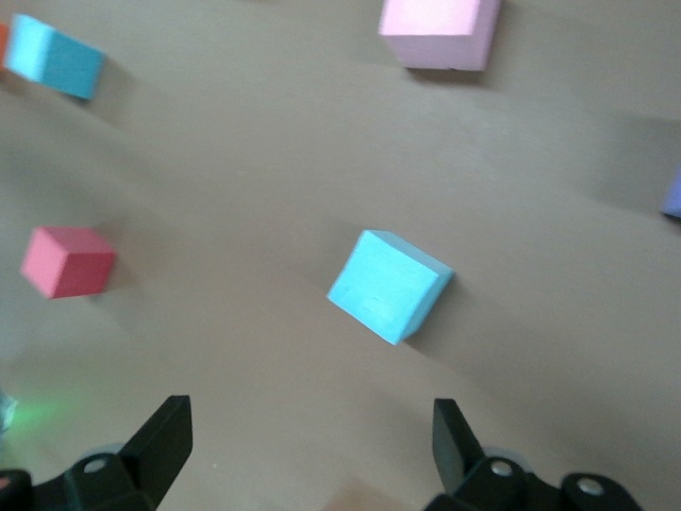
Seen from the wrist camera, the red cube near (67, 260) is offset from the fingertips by 29.8 centimeters to the left.
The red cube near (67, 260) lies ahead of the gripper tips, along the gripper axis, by 30.5 centimeters.
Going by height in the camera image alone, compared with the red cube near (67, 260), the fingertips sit lower.
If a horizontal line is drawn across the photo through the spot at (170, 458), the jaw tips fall above it.
